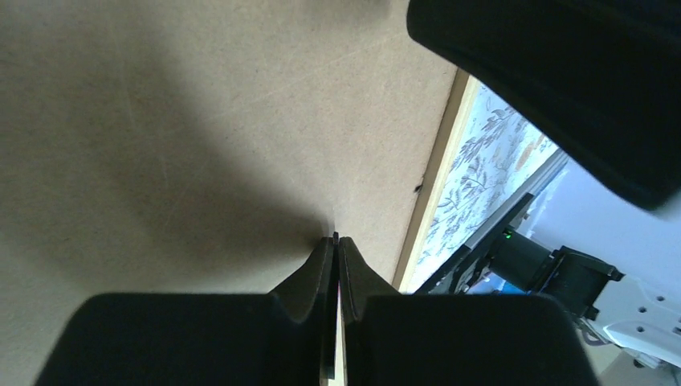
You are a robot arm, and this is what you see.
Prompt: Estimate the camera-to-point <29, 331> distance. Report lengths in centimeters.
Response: 8.0

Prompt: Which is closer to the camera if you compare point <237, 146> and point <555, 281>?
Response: point <237, 146>

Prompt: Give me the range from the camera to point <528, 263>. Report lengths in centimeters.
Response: 42.1

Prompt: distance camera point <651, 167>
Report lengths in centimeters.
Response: 6.1

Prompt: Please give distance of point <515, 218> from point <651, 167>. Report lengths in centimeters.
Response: 45.3

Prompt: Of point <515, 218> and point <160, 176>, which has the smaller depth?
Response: point <160, 176>

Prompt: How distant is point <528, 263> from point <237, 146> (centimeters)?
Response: 42.6

